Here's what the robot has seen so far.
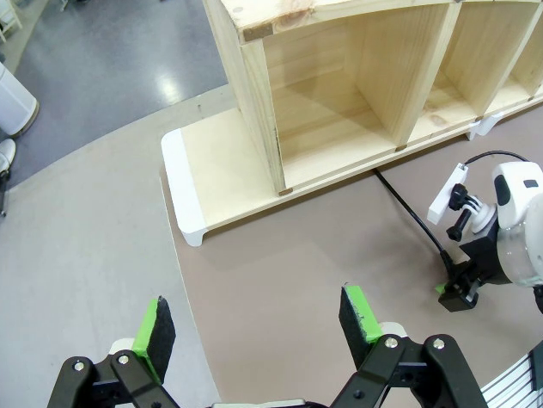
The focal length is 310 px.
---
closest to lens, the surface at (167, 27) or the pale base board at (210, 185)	the pale base board at (210, 185)
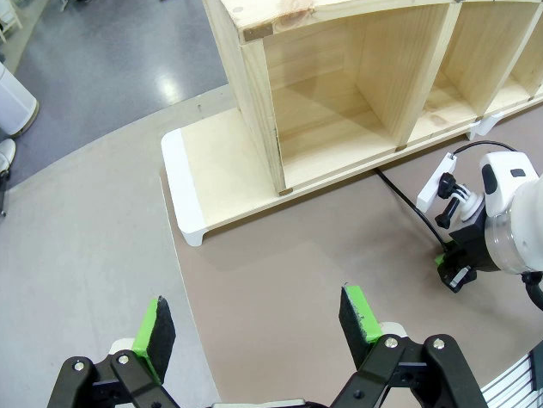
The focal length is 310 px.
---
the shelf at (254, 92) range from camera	0.254 meters
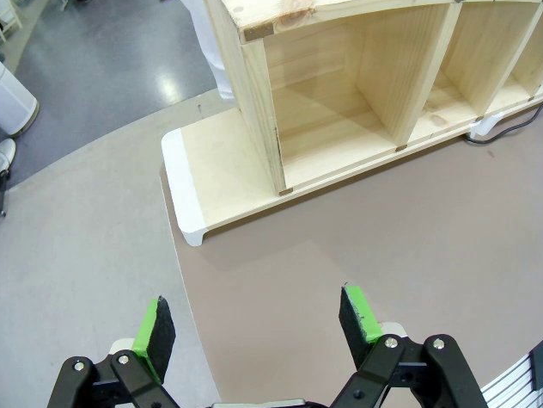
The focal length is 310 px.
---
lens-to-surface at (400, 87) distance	0.370 meters
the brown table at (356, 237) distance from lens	0.462 meters
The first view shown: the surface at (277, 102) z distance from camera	0.489 meters
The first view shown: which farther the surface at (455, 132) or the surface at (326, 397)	the surface at (455, 132)
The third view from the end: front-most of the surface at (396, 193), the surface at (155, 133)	the surface at (396, 193)
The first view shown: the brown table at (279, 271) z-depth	0.456 meters
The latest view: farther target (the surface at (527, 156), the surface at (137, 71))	the surface at (137, 71)
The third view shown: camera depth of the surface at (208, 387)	1.097 meters
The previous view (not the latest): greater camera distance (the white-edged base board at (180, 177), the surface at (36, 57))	the surface at (36, 57)
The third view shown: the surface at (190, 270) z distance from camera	0.470 meters
